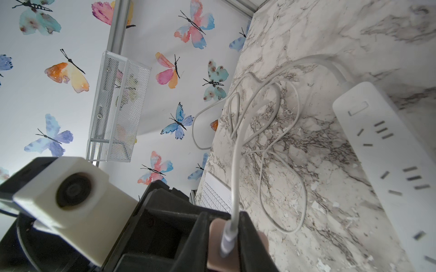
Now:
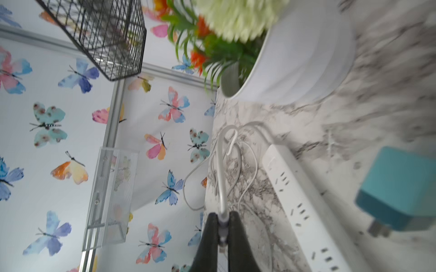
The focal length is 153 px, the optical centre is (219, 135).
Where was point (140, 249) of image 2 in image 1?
[142, 172]
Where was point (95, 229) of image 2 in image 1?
[98, 143]
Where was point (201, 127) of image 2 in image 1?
[222, 61]
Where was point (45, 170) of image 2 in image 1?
[38, 66]
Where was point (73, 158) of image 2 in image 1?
[70, 60]
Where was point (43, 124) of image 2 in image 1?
[29, 2]
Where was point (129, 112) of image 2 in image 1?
[139, 17]
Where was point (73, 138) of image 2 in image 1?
[69, 34]
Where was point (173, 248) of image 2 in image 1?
[174, 178]
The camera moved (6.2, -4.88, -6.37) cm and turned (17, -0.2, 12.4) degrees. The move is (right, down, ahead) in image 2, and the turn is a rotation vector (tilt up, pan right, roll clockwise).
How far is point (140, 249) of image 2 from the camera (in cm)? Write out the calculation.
Same point in image 1: (142, 172)
Lens distortion: small, but non-square pixels can throw off triangulation
Depth by eye ~ 62.0 cm
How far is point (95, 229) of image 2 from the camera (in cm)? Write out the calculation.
Same point in image 1: (98, 143)
Lens distortion: small, but non-square pixels can throw off triangulation
Depth by eye ~ 52.1 cm
